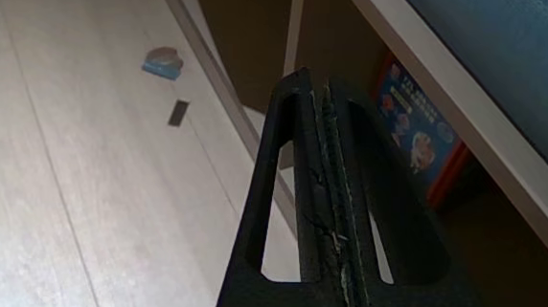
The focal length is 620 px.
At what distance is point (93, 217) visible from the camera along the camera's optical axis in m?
0.811

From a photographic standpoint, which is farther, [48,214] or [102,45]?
[102,45]

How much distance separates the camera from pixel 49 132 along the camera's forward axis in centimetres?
87.7

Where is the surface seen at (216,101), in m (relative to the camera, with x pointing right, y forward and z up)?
(-0.084, 0.928, 0.079)

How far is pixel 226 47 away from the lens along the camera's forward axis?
2.908 feet

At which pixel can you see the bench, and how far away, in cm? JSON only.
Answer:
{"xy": [516, 169], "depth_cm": 36.9}

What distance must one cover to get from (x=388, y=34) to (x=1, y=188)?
0.602 metres

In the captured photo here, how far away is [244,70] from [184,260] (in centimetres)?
27.2

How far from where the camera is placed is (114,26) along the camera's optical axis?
3.271 feet

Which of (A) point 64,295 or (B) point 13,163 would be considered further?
(B) point 13,163

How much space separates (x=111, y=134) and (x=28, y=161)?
0.383 feet

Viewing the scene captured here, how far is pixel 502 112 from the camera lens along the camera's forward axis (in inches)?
15.40

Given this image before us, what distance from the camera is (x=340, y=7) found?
578 mm

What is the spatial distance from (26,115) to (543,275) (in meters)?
0.713

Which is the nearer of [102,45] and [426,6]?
[426,6]

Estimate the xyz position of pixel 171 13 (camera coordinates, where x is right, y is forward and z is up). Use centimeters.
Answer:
(-16.9, 101.8, 23.3)

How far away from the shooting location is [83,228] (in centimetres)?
80.4

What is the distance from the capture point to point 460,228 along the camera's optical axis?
2.447 ft
